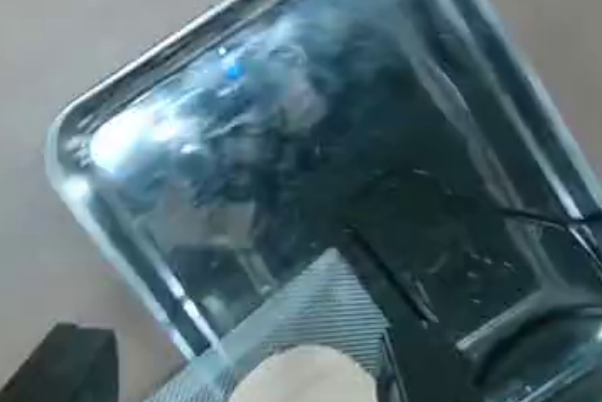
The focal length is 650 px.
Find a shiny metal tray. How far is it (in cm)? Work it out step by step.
Pixel: (353, 93)
Endpoints: (165, 325), (547, 96)
Size in pixels = √((547 − 165)² + (325 − 96)²) = 445 px
Real size ≈ 20.5 cm
Depth = focal length × real size / size in pixels = 650 × 20.5 / 445 = 29.9 cm
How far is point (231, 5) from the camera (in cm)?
28.7
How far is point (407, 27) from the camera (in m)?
0.310
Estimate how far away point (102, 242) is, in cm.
29.0
